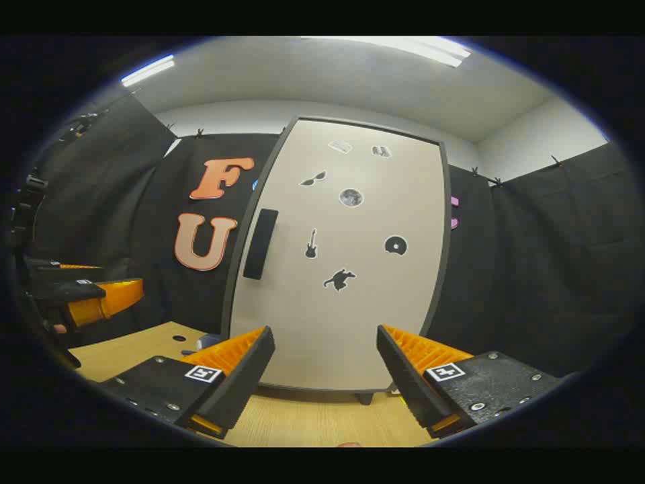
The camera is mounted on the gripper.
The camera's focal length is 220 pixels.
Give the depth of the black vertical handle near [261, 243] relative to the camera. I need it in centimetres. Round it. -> Approx. 34cm
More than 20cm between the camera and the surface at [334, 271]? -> Yes
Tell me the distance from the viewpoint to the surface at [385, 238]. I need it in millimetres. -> Approx. 364mm
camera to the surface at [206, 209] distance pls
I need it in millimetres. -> Approx. 768mm
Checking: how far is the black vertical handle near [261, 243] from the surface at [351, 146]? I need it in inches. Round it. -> Approx. 11in
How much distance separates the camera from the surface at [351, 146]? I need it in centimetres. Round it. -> Approx. 40cm
